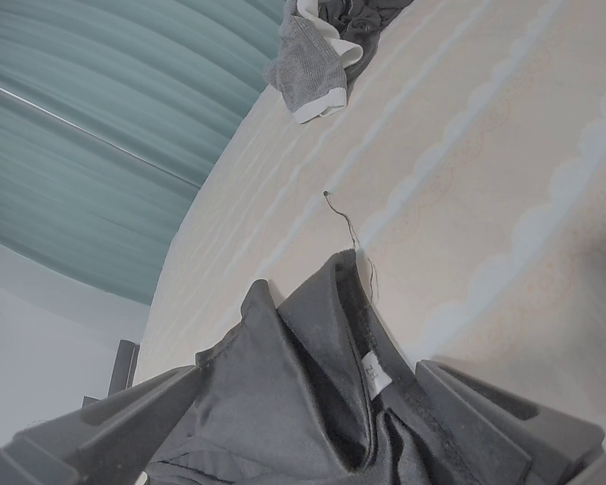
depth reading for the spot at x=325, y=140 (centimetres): 26.0
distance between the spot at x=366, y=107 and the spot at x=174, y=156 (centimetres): 165.1
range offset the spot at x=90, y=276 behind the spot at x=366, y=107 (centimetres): 165.6
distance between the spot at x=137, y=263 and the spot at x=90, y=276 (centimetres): 59.1
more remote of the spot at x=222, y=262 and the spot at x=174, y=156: spot at x=174, y=156
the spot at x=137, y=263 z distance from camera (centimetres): 197.4
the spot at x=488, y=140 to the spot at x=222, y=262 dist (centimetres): 36.7
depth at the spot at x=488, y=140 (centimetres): 10.6
